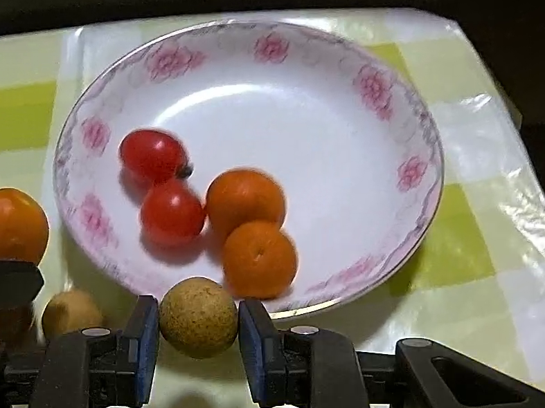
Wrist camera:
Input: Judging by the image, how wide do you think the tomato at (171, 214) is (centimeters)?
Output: 2.8 centimeters
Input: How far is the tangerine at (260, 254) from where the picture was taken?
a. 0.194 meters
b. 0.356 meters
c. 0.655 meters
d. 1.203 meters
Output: a
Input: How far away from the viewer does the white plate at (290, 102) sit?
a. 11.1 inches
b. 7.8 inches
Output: a
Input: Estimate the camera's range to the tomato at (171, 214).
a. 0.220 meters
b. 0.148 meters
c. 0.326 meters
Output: a
